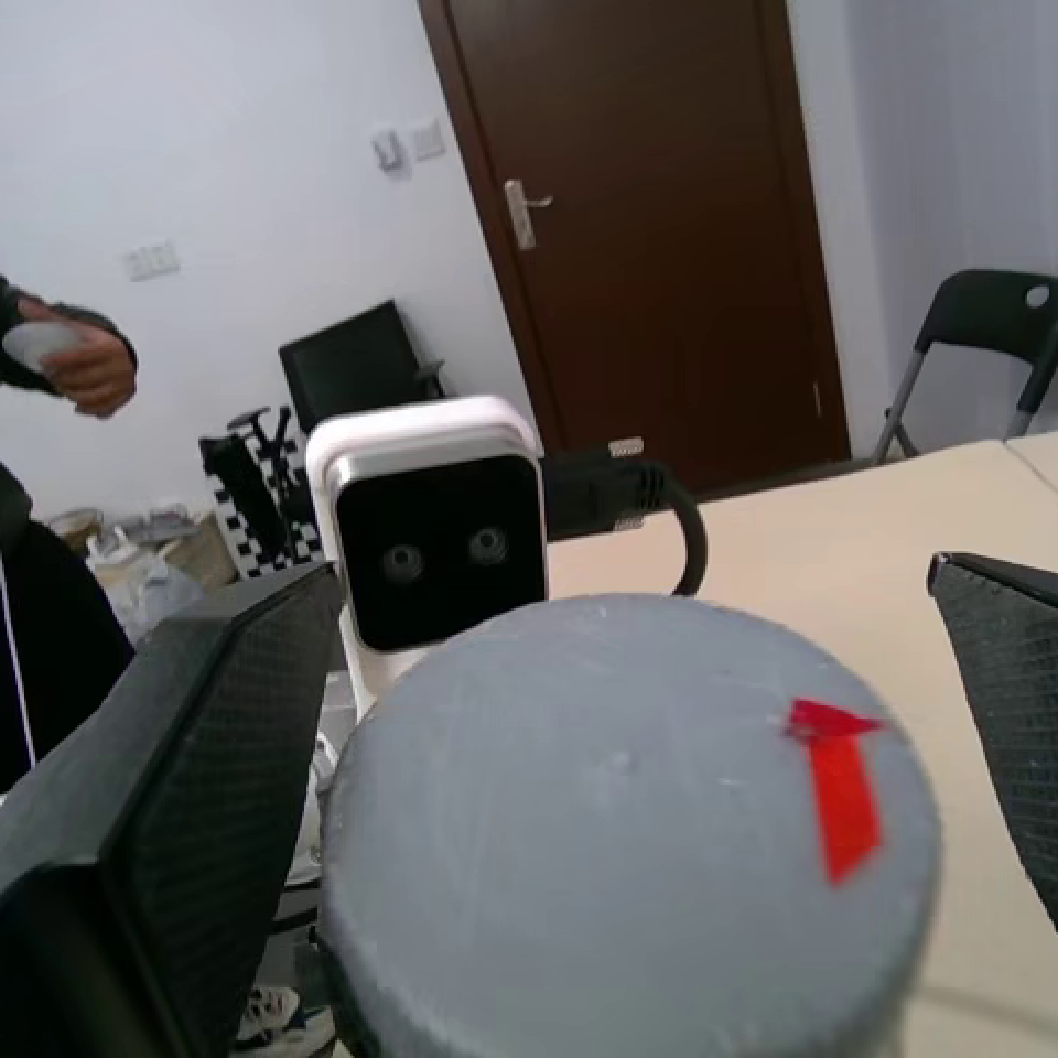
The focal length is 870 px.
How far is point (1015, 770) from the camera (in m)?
0.08
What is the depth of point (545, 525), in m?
0.19
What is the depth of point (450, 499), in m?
0.17
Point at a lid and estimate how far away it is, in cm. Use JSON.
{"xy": [620, 814], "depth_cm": 6.6}
